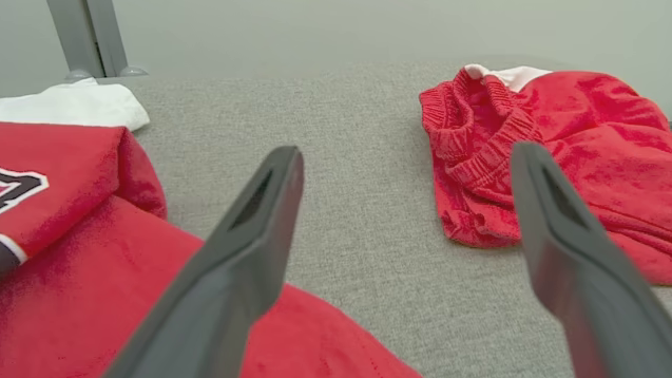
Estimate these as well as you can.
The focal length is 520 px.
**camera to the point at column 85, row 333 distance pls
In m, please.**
0.209m

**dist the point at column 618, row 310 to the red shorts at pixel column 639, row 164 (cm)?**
23.2cm

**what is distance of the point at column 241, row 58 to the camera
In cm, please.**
73.3cm

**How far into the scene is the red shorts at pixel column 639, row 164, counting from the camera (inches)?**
10.4in

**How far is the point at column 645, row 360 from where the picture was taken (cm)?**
6.3cm

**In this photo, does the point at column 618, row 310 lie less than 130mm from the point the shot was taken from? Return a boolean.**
true

